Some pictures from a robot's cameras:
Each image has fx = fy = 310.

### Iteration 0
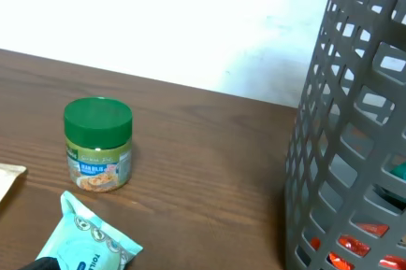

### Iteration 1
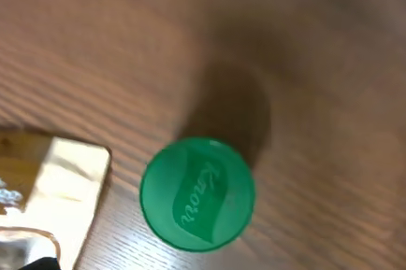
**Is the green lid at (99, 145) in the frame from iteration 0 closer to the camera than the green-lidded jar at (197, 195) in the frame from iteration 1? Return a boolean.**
False

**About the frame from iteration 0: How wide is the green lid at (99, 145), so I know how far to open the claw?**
61 mm.

